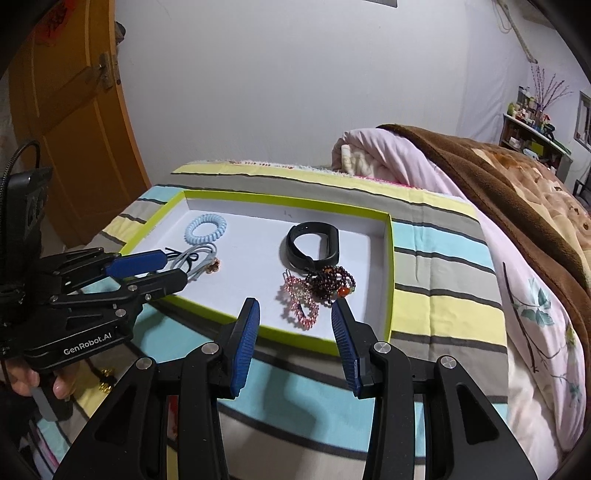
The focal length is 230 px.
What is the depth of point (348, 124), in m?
1.164
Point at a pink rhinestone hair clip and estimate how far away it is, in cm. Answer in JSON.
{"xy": [298, 290], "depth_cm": 19.8}
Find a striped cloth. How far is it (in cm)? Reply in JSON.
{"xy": [296, 422], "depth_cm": 12.4}
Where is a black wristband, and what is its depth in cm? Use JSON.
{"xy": [302, 262], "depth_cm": 21.0}
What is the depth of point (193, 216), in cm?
30.0
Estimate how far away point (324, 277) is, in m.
0.191
